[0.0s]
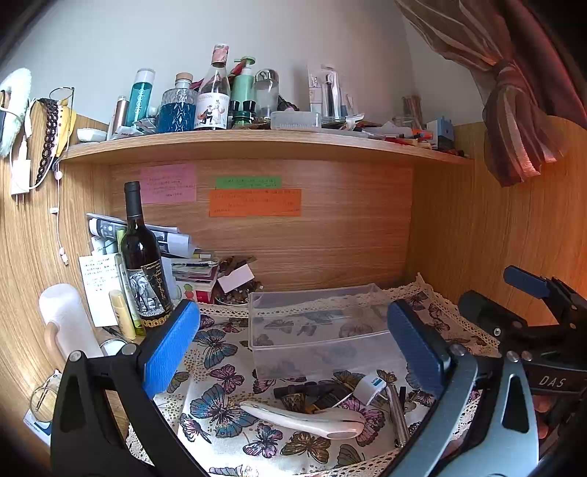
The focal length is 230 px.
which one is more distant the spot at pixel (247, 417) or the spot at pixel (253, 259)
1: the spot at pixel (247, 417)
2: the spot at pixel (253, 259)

2

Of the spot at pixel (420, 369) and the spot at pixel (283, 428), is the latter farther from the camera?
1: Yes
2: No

1

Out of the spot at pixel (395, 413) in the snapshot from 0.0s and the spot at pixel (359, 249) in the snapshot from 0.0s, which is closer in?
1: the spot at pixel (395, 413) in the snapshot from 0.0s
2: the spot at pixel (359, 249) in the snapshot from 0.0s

1

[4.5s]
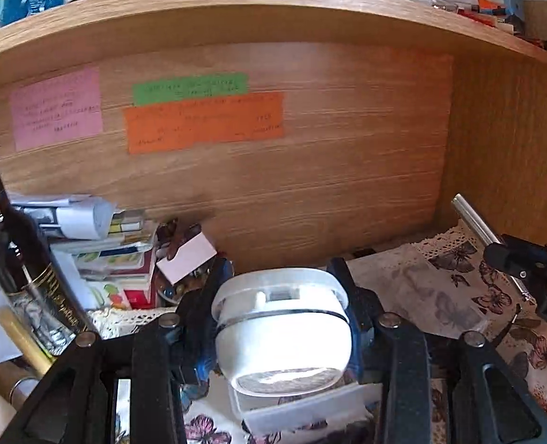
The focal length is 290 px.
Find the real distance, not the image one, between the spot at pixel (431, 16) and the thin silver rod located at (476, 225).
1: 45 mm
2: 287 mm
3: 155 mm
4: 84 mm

3

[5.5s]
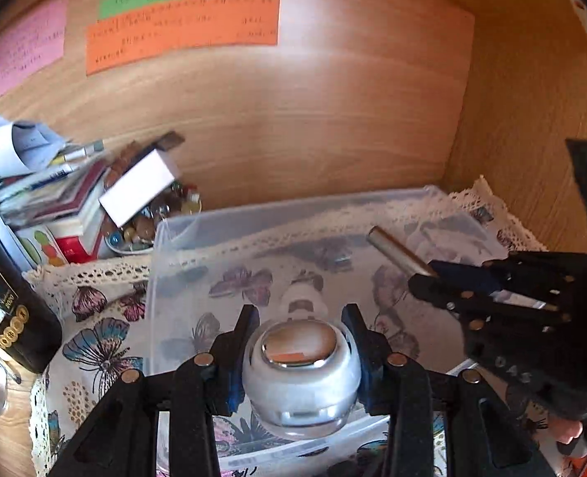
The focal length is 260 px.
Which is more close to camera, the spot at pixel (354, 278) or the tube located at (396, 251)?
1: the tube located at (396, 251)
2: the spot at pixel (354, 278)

1

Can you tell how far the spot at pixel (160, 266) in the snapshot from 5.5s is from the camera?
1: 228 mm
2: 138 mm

2

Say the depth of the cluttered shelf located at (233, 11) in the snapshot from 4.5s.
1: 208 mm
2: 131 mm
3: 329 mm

2

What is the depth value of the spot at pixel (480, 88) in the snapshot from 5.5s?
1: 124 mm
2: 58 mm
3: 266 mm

3

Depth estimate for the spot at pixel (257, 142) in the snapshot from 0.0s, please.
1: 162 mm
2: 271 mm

2

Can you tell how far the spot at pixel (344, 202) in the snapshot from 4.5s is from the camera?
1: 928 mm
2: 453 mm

2

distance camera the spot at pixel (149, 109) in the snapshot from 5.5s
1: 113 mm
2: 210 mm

2

